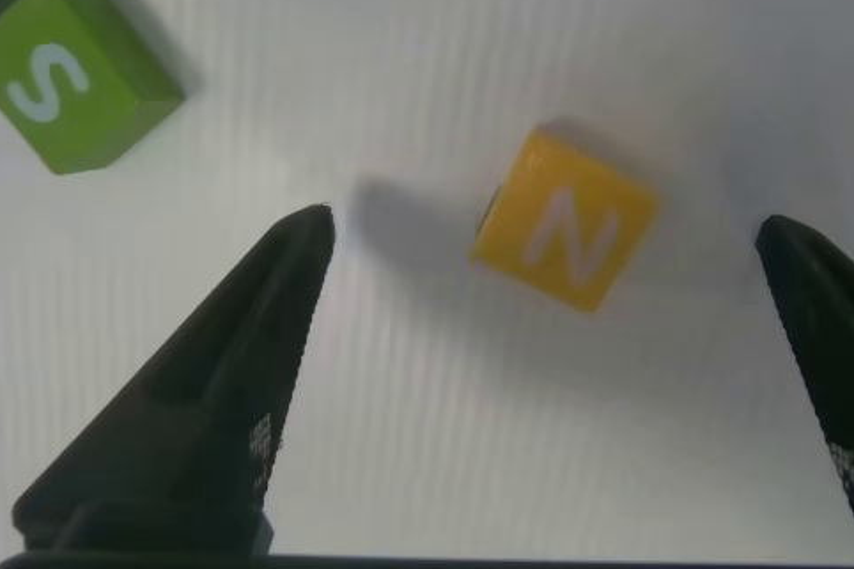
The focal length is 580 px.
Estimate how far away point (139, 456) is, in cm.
6.7
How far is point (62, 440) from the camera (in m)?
0.16
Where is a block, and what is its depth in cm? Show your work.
Location: (64, 66)
Edge pixels: (14, 123), (130, 25)
Apparent size = √((130 - 14)² + (123 - 25)²) = 152 px
True size ≈ 3.2 cm
Depth = focal length × true size / apparent size = 580 × 3.2 / 152 = 12.2 cm
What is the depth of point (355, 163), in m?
0.13
